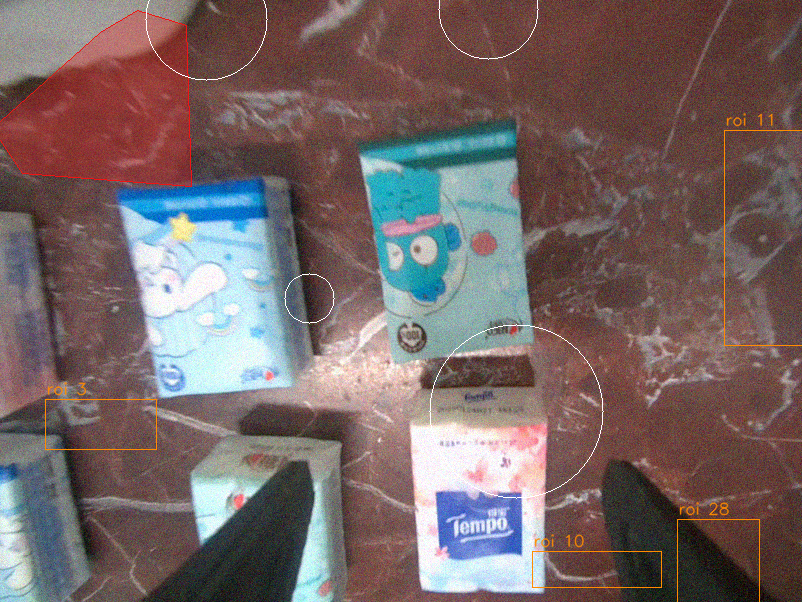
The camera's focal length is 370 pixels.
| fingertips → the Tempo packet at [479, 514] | 6 cm |
